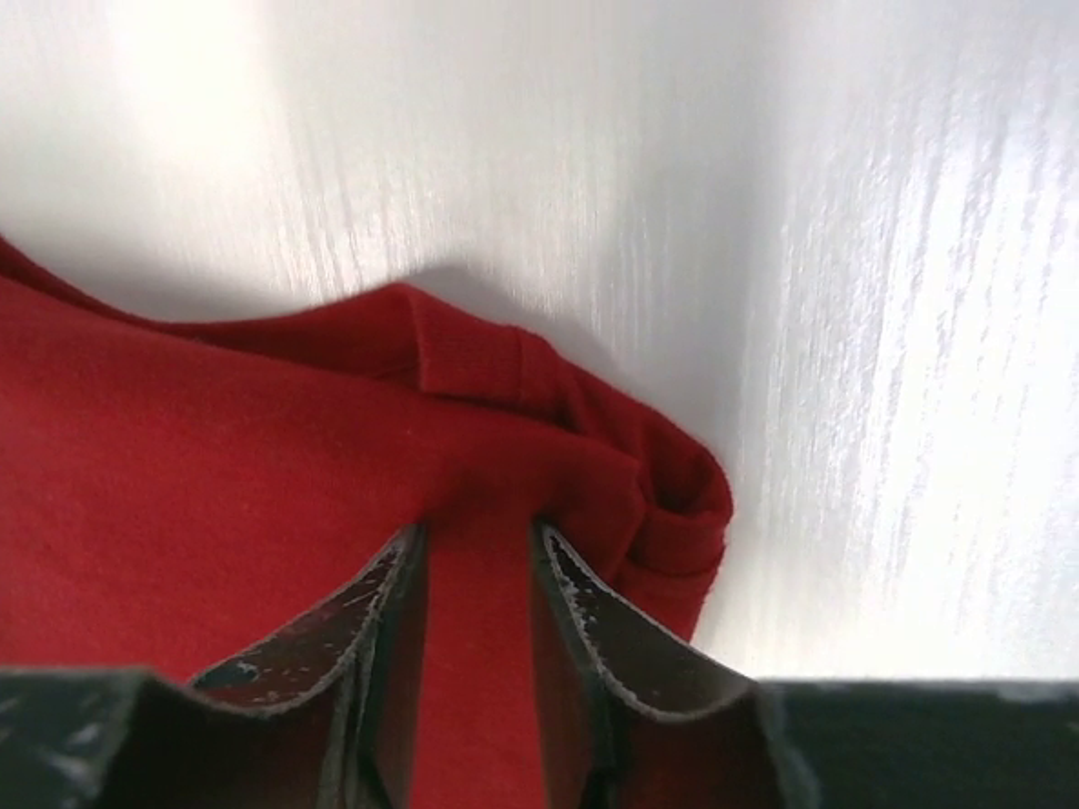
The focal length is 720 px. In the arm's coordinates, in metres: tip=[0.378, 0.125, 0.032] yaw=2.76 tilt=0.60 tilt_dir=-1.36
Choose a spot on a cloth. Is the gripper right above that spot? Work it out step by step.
Cloth: at (142, 491)
Where the gripper would land: (485, 530)
Error right in the picture ≈ -0.091 m
Error up in the picture ≈ -0.005 m, after correcting for the viewing angle (in raw pixels, the point is above the landing spot)
Picture right, in the arm's axes = (cos(yaw), sin(yaw)) = (cos(2.76), sin(2.76)) = (-0.928, 0.372)
Picture up, in the arm's axes = (-sin(yaw), cos(yaw)) = (-0.372, -0.928)
Move = error right * picture right + error up * picture up = -0.091 * (-0.928, 0.372) + (-0.005) * (-0.372, -0.928) = (0.086, -0.029) m
Goal = tip + move = (0.378, 0.125) + (0.086, -0.029) = (0.464, 0.096) m
Length of the move = sqrt(0.086^2 + (-0.029)^2) = 0.091 m
Lined up (within 0.02 m)? 0.091 >= 0.02, so no
